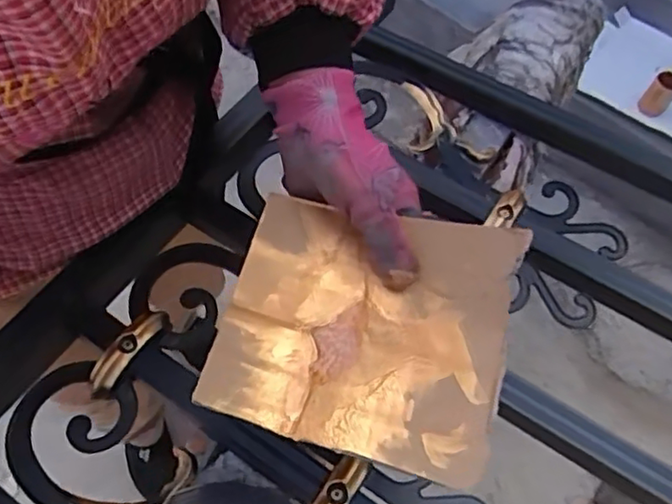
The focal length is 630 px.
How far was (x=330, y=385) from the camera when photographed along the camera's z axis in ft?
1.149

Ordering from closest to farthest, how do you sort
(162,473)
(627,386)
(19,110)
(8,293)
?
(19,110) → (8,293) → (162,473) → (627,386)

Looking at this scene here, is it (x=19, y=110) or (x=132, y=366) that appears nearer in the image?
(x=19, y=110)

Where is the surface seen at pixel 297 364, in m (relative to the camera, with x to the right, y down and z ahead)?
(-0.022, 0.063, 0.354)

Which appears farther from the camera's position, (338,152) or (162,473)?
(162,473)

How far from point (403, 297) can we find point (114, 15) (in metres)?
0.213

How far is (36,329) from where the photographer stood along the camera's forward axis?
464mm

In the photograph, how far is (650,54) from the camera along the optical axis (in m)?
1.368

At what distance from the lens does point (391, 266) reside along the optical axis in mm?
366

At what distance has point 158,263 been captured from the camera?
523 millimetres

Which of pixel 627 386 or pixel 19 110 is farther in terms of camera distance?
pixel 627 386

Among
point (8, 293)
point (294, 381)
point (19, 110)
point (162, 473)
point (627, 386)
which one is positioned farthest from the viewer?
point (627, 386)

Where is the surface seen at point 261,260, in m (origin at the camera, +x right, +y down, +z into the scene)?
(-0.045, 0.005, 0.376)

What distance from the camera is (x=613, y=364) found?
127.4cm

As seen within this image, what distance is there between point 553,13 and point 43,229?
56.8cm

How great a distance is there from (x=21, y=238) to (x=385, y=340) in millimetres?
258

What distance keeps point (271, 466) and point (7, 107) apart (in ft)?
0.947

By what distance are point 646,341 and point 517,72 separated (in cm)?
81.4

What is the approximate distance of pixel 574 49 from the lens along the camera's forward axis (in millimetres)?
687

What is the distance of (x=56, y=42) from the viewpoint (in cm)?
24.1

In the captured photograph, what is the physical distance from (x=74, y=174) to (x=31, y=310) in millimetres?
126

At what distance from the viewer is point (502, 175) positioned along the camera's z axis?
1.994ft

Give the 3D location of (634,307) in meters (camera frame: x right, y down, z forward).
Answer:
(0.238, 0.045, 0.533)
